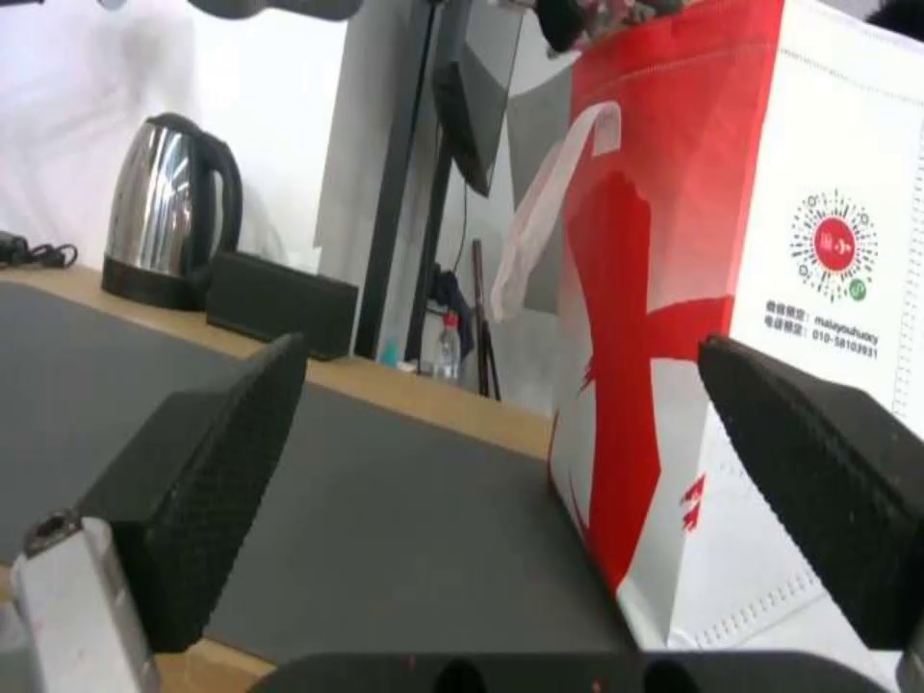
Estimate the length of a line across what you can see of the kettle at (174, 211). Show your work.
Physical size ≈ 20.1 cm
Edges: (114, 200), (240, 224)
Size in the image = √((240 - 114)² + (224 - 200)²) = 128 px
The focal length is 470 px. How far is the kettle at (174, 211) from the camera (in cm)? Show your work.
Depth = focal length · physical size / size in the image = 470 · 20.1 / 128 = 73.8 cm
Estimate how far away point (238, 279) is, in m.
0.76
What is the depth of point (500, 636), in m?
0.28
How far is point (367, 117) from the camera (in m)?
0.99
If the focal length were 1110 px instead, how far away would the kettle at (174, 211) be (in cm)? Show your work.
Depth = focal length · physical size / size in the image = 1110 · 20.1 / 128 = 174.3 cm
